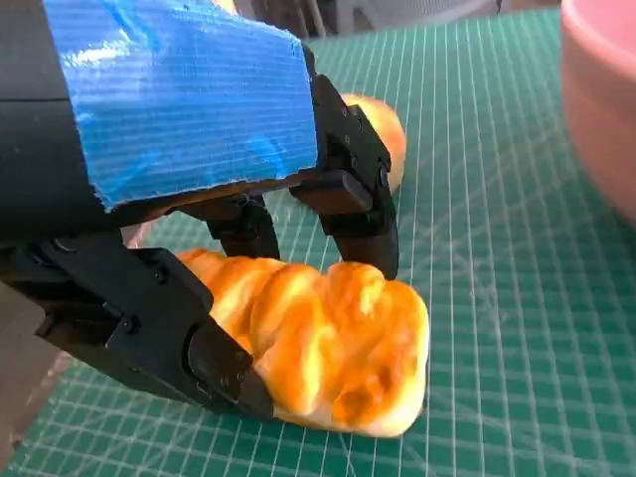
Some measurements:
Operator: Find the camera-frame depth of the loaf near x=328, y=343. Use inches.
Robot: About 5.2 in
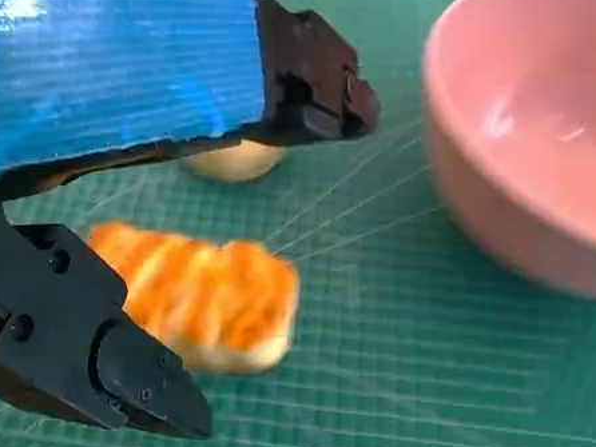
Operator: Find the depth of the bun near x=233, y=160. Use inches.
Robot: About 12.0 in
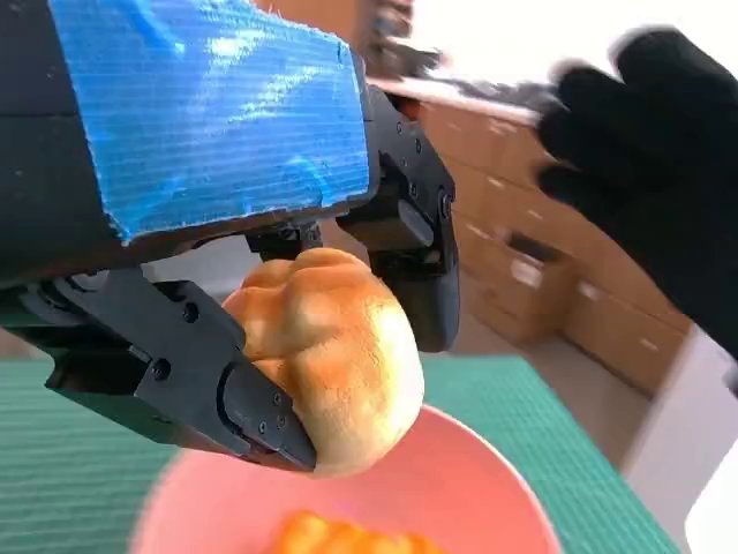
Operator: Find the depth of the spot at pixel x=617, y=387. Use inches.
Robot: About 67.5 in
